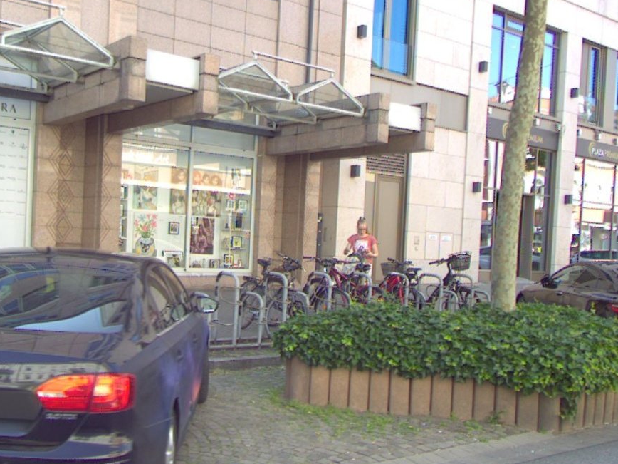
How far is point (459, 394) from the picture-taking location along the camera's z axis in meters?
6.78

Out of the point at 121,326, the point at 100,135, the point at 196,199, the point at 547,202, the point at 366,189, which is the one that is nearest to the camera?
the point at 121,326

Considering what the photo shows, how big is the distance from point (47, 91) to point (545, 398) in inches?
372

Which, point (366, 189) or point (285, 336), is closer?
point (285, 336)

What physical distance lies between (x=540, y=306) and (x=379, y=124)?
6.11 meters

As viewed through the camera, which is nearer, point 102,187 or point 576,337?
point 576,337

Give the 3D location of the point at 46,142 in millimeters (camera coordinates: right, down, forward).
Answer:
(-4860, -1620, 12460)

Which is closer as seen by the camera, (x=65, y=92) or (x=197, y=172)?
(x=65, y=92)

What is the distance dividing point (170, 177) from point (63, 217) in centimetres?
272

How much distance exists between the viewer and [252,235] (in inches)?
633

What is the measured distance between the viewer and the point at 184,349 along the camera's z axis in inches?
187

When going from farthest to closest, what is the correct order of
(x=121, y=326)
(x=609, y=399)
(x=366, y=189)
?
(x=366, y=189) > (x=609, y=399) > (x=121, y=326)

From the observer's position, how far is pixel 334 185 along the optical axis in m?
17.8

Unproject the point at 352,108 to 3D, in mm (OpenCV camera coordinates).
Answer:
(749, -2244, 13826)

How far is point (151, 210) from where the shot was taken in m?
14.9

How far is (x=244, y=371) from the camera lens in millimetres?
7804

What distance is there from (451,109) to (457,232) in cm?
333

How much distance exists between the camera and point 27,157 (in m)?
12.4

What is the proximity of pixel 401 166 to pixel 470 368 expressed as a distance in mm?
13378

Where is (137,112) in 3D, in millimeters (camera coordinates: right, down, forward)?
(-3061, -2054, 12252)

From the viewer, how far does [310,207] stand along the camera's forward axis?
56.6ft

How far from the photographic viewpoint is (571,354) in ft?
22.0

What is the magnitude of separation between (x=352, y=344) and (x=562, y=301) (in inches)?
128
